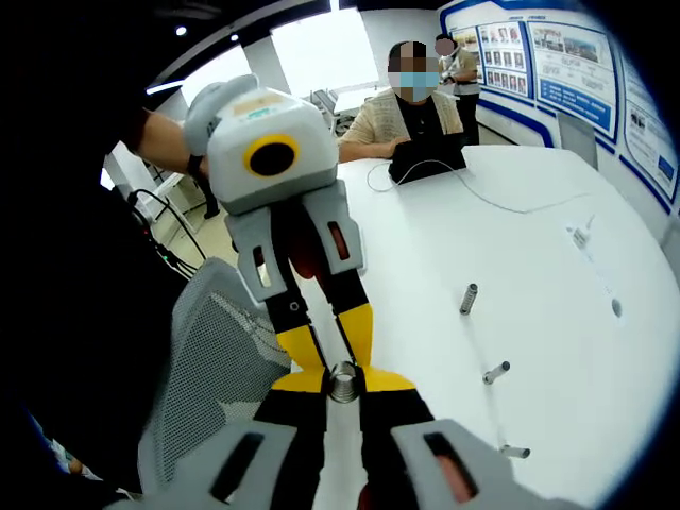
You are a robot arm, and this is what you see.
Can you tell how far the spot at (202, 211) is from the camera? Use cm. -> 290.7
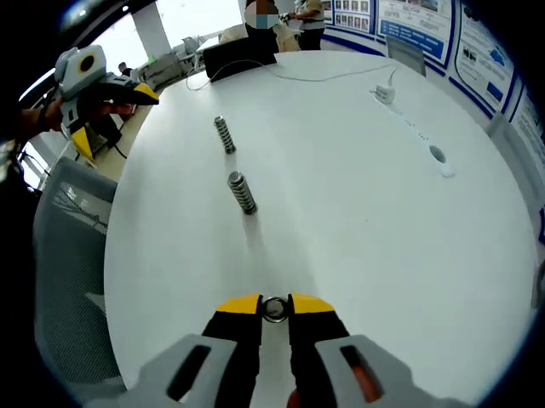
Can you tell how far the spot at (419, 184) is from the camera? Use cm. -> 18.6
